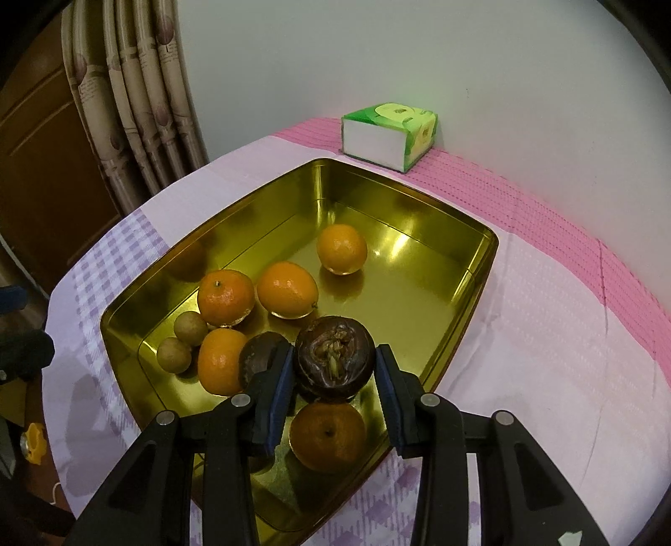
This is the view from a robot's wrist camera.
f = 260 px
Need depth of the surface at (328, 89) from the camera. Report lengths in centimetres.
39.6 cm

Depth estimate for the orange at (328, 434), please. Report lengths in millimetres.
104 mm

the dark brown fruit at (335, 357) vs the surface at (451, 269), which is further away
the surface at (451, 269)

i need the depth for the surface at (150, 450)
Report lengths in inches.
2.0 in

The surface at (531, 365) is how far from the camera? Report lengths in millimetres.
144 mm

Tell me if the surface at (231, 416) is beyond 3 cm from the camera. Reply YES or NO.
YES

